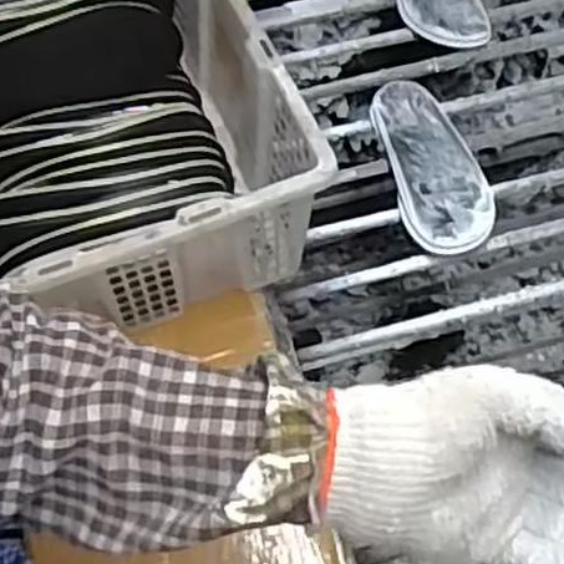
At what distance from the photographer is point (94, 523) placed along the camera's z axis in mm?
474

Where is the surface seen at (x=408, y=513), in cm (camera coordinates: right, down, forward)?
(5.9, 10.8, 43.0)

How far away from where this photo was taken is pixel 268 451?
0.42 metres

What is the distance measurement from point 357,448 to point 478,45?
29.93 inches

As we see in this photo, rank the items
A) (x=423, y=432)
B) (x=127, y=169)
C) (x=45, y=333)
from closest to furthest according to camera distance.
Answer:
(x=423, y=432) < (x=45, y=333) < (x=127, y=169)

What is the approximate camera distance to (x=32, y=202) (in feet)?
2.54

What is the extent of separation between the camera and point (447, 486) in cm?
43.9

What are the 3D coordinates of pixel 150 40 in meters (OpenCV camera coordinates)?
(-0.128, -0.235, 0.863)

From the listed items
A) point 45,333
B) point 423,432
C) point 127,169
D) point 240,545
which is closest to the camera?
point 423,432

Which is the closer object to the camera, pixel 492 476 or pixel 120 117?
pixel 492 476

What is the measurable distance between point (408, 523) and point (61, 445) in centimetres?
17.3

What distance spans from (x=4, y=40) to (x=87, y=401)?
480 mm

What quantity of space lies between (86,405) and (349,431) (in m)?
0.13

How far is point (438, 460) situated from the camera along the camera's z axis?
0.43 meters

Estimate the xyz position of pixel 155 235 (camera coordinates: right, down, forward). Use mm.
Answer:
(-97, -35, 682)

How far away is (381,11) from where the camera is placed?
1.15 m

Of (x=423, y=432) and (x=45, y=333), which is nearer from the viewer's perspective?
(x=423, y=432)

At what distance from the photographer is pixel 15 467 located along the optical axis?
45.8 centimetres

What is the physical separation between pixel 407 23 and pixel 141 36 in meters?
0.38

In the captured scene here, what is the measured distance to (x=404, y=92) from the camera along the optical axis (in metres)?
1.01

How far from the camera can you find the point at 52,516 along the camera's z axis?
48.5cm

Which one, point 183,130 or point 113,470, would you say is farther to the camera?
point 183,130

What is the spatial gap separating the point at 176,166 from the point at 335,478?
460 mm
